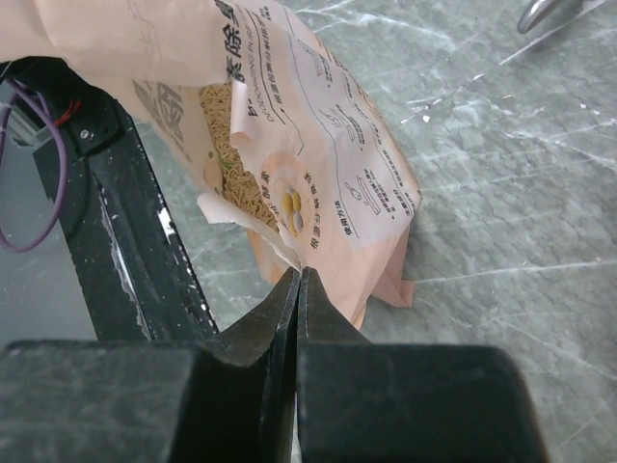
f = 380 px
Q1. which one is more distant the surface at (503,318) or the surface at (383,43)
Options: the surface at (503,318) | the surface at (383,43)
A1. the surface at (383,43)

Q2. What's the distance from my viewpoint to the surface at (521,415)?
Options: 5.7 cm | 1.6 cm | 3.0 cm
A2. 3.0 cm

Q3. Along the viewing direction, how far away is the surface at (62,221)?
Options: 40.6 cm | 58.2 cm
A3. 40.6 cm

